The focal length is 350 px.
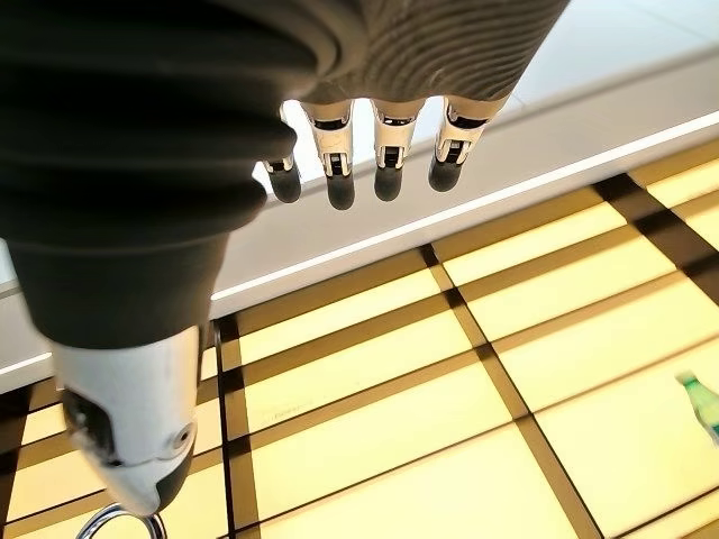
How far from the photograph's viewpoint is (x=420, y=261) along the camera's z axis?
1035mm

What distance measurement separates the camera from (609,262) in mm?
946

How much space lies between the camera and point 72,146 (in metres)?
0.05

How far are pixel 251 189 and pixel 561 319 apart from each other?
3.267ft

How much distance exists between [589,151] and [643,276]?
348mm

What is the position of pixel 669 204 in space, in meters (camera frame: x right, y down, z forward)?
(0.901, -0.220, 0.995)

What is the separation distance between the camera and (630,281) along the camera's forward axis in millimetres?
906

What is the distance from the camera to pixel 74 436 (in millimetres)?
73

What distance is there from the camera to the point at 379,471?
2.543ft

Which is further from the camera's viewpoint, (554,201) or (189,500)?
(554,201)

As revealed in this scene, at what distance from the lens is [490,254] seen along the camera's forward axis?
101.9 centimetres

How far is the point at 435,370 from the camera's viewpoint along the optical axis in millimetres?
865

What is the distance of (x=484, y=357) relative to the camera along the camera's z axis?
864mm

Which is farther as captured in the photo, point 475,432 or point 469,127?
point 475,432

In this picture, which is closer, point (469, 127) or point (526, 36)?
point (526, 36)

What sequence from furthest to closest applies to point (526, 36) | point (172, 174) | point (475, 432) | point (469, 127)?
point (475, 432), point (469, 127), point (526, 36), point (172, 174)

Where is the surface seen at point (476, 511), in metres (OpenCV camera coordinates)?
(0.263, 0.446, 0.708)

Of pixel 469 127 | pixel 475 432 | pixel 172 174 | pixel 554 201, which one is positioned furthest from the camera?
pixel 554 201

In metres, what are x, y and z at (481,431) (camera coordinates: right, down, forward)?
(0.298, 0.318, 0.777)

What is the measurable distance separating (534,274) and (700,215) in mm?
473

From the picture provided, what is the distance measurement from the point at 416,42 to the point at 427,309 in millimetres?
912

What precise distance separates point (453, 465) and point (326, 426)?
28.9cm

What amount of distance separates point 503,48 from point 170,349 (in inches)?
3.58
